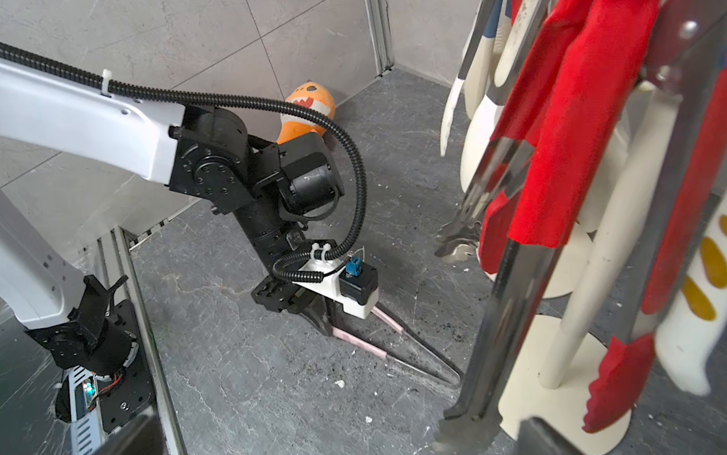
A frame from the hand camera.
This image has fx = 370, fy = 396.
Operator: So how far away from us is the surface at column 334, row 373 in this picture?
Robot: I'd say 45.2 centimeters.
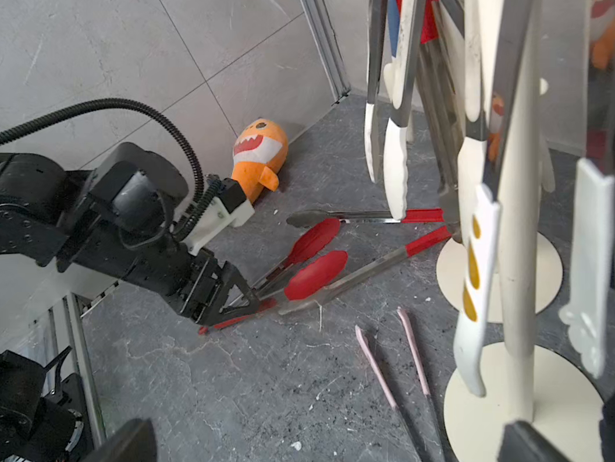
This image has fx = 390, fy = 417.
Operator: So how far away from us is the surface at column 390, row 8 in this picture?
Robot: I'd say 26.2 centimeters.
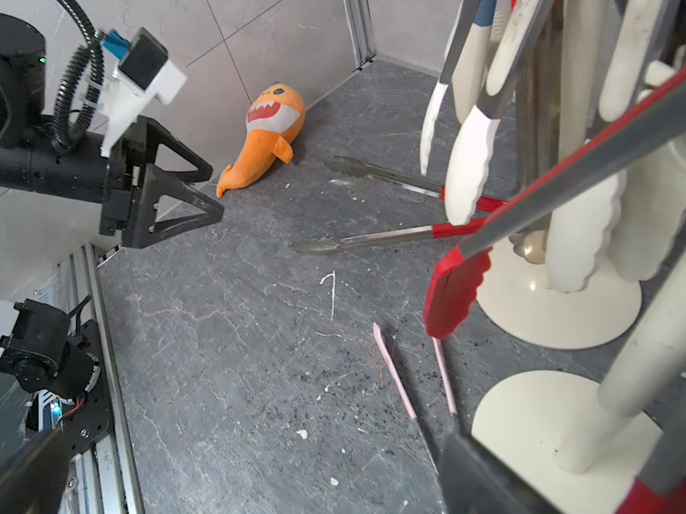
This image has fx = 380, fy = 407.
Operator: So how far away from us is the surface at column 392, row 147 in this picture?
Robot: I'd say 64.2 centimeters.
